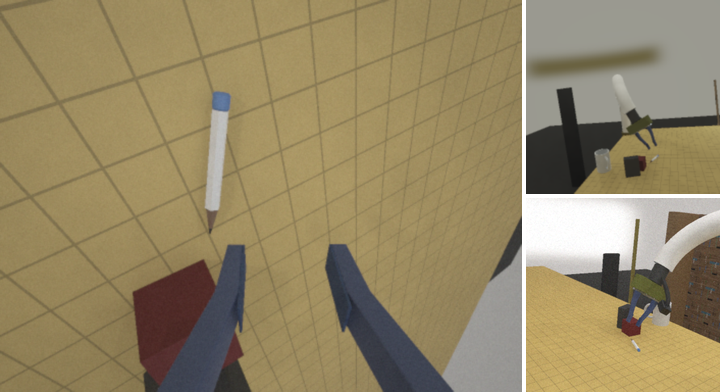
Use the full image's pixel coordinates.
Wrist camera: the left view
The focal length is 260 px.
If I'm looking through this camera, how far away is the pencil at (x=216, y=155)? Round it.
Approx. 14 cm
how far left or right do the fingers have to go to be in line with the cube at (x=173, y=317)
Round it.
6 cm left
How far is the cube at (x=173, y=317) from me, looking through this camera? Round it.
Approx. 15 cm
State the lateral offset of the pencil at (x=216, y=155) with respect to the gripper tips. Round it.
4 cm left
